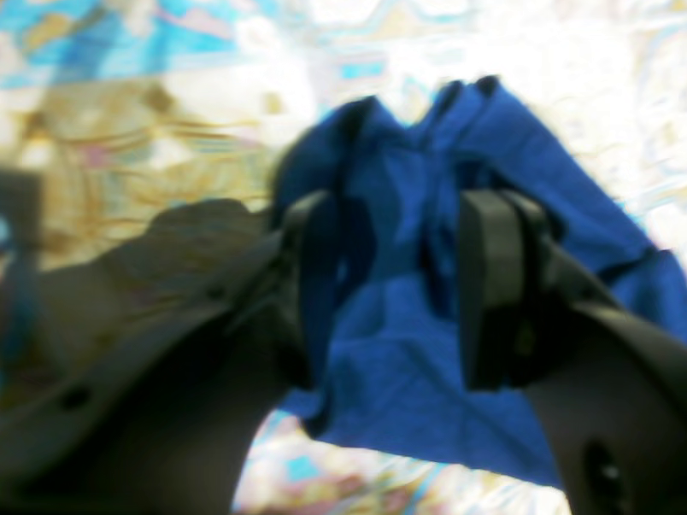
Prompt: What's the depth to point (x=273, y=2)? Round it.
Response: 17 cm or so.

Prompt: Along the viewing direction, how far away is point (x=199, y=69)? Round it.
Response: Close to 16 cm.

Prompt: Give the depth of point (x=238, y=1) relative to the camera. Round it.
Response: It's 16 cm away.

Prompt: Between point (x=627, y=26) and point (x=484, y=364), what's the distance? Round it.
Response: Around 22 cm, point to point.

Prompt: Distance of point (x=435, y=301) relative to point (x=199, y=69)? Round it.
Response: I'd say 12 cm.

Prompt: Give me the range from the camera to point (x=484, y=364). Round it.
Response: Maybe 9 cm.

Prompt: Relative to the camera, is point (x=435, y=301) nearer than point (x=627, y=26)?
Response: yes

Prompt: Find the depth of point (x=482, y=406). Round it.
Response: Maybe 21 cm.

